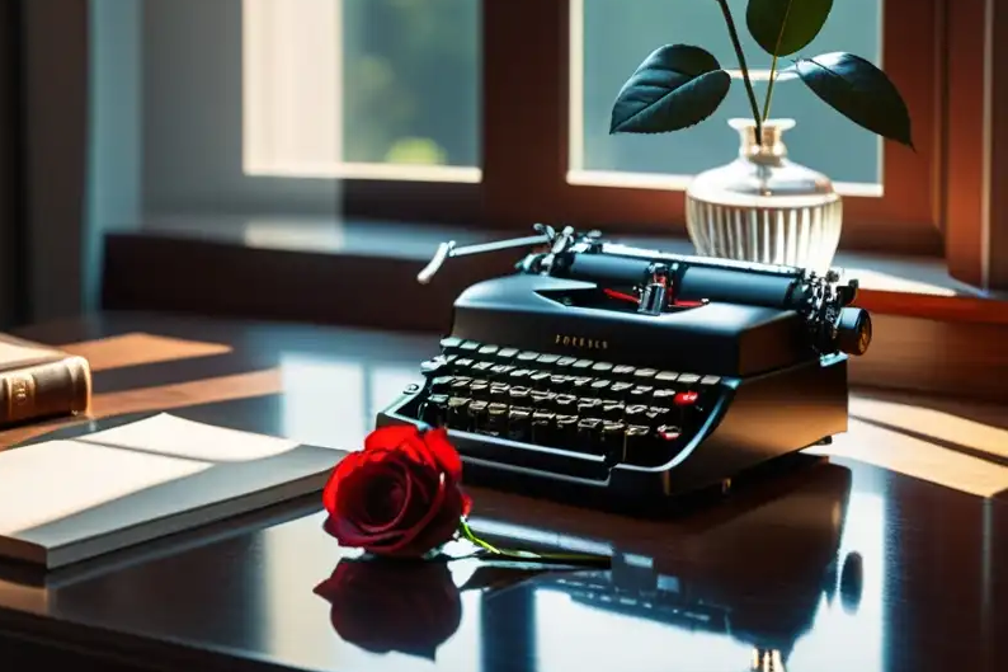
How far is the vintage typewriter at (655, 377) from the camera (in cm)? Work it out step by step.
Opposite edges: (416, 278), (864, 352)
Real size: about 34.6 cm
Size in the image = sqrt((864 - 416)^2 + (352 - 278)^2) = 454 px
Focal length: about 1780 px
Depth = focal length * real size / size in the image = 1780 * 34.6 / 454 = 135.7 cm
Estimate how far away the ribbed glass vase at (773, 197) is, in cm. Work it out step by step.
Opposite edges: (684, 198), (842, 199)
Real size: about 14.6 cm
Size in the image = sqrt((842 - 684)^2 + (199 - 198)^2) = 158 px
Depth = focal length * real size / size in the image = 1780 * 14.6 / 158 = 164.5 cm
